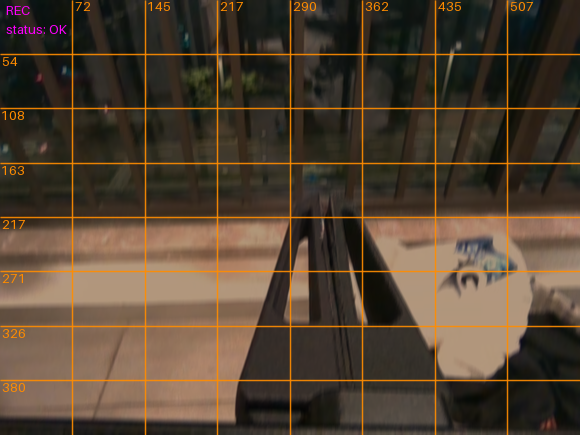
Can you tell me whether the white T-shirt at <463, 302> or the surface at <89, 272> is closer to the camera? The white T-shirt at <463, 302>.
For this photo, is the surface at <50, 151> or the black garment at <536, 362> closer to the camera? The black garment at <536, 362>.
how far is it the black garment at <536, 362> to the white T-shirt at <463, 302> 16.1 cm.
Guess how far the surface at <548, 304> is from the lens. 71.5 cm.
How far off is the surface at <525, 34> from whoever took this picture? 79.1 cm.
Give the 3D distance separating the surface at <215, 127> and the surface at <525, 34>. 65.7 cm.
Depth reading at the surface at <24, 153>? 86.9 cm.
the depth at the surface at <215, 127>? 86.6 cm.
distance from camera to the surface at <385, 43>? 77.7 cm.
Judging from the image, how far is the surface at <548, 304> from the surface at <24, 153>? 110.5 cm.
